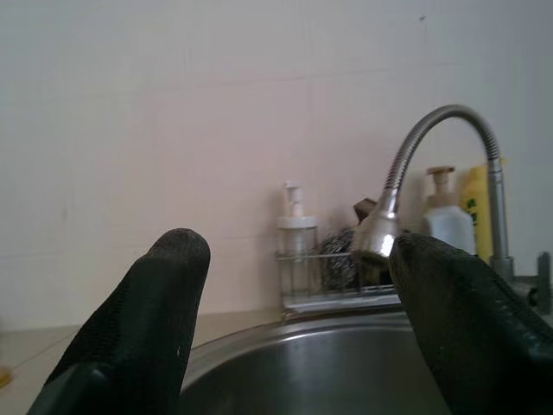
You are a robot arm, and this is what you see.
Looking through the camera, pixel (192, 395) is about 0.31 m away.
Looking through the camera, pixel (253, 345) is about 0.39 m away.
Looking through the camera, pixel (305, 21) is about 0.52 m away.
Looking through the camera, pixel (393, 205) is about 0.29 m away.
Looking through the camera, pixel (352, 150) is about 0.52 m away.
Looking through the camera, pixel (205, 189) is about 0.52 m away.
